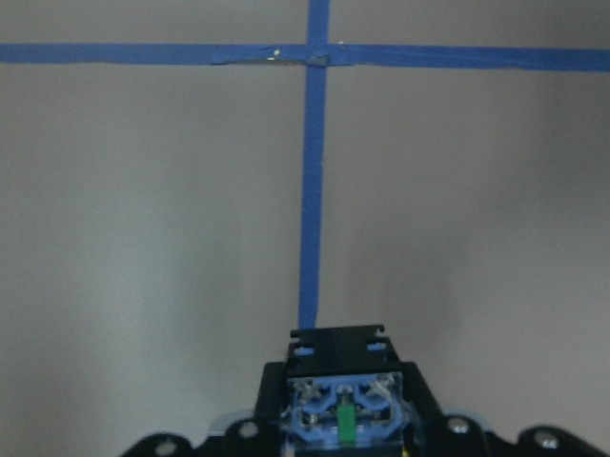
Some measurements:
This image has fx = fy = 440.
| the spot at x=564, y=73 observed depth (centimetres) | 20 |
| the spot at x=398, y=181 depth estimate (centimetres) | 21 |
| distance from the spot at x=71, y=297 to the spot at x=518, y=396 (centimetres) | 23 |
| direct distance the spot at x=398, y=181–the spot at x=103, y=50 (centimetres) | 16 |
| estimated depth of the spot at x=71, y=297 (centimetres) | 23 |
